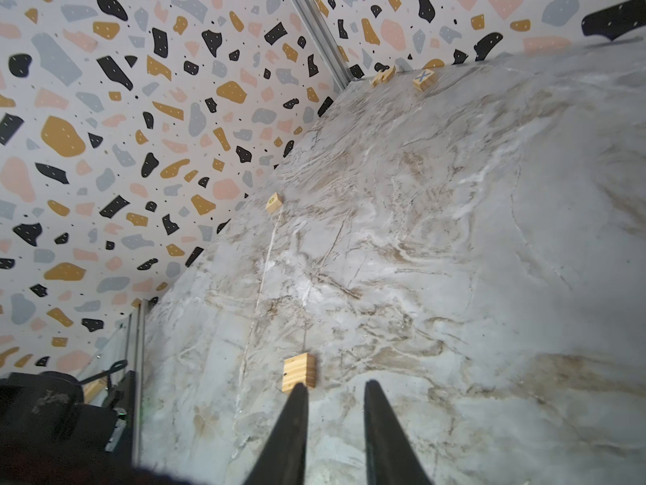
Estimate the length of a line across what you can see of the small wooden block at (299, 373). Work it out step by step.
Physical size ≈ 3.3 cm
Opposite edges: (284, 373), (316, 373)
Size in pixels = 316 − 284 = 32 px
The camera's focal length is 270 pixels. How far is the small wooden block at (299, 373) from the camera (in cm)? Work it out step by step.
Distance = focal length × physical size ÷ size in pixels = 270 × 3.3 ÷ 32 = 27.8 cm
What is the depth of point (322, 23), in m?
0.640
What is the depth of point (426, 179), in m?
0.340
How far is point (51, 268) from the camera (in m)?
0.553
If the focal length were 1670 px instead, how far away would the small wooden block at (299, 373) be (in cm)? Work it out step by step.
Distance = focal length × physical size ÷ size in pixels = 1670 × 3.3 ÷ 32 = 172.2 cm
